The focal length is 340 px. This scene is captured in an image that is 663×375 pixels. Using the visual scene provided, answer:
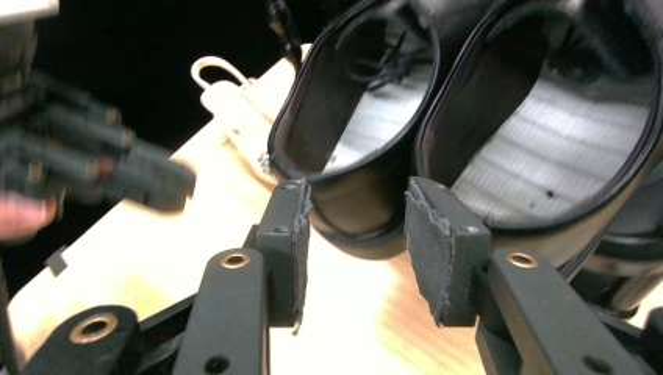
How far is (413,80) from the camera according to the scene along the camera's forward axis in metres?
0.212

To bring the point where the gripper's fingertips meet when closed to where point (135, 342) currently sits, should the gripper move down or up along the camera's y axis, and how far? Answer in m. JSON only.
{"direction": "down", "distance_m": 0.019}

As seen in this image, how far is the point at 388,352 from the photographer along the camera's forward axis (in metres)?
0.271

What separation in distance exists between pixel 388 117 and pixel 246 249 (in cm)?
16.0

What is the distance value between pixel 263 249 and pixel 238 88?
0.448 m

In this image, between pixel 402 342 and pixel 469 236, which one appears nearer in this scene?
pixel 469 236

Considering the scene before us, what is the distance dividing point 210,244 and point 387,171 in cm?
30.2

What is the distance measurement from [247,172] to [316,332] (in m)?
0.237

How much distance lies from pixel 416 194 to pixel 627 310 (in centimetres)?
23.8

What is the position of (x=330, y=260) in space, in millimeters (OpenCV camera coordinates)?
(0, 72, 337)

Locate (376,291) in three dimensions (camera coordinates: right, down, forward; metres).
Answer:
(0.041, 0.094, 0.305)

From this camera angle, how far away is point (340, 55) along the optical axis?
0.204 meters

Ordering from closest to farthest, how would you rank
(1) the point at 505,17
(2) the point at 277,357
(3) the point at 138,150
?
(1) the point at 505,17
(3) the point at 138,150
(2) the point at 277,357

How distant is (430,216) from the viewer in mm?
84

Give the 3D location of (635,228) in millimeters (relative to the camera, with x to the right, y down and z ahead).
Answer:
(158, 22, 174)

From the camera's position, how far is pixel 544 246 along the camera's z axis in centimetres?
10.5

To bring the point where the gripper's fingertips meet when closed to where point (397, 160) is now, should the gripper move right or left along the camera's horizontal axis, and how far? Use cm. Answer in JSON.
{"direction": "right", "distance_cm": 2.2}

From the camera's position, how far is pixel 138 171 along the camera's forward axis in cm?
18.9

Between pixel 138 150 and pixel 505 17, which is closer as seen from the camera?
pixel 505 17

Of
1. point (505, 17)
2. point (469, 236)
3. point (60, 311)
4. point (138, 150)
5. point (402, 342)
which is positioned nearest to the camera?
point (469, 236)

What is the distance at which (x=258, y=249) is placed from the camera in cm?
7.3

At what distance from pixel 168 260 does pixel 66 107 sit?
24.2 centimetres

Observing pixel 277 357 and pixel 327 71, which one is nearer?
pixel 327 71

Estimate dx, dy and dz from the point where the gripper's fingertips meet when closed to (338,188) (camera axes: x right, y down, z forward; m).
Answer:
(-0.005, -0.006, 0.043)

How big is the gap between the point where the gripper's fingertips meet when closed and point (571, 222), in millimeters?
75

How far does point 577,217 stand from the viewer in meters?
0.119

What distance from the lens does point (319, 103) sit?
207 millimetres
